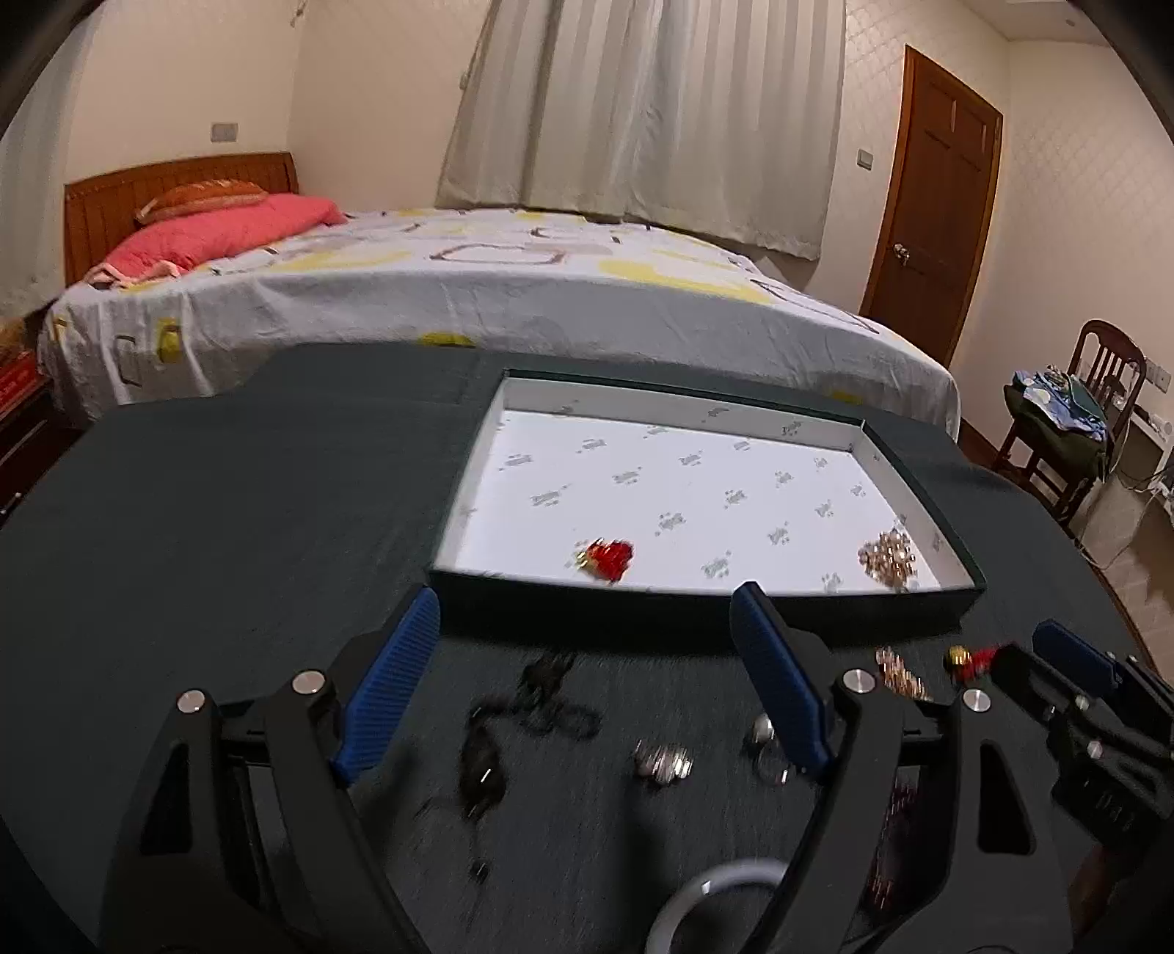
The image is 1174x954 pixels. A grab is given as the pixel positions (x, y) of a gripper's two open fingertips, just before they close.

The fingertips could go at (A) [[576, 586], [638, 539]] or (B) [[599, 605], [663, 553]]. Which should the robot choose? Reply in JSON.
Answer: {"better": "A", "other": "slips"}

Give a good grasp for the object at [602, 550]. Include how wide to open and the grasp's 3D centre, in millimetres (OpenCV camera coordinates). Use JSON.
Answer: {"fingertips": [[605, 605], [613, 529]], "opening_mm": 59, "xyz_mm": [13, 47, 233]}

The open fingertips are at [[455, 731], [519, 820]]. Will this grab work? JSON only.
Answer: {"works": false, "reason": "slips"}

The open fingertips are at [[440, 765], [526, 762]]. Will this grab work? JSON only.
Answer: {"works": true}

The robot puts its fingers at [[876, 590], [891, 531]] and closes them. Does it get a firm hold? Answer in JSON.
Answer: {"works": true}

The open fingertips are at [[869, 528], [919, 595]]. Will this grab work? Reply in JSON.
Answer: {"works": true}

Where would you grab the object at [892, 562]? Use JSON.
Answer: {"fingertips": [[867, 526], [907, 600]]}

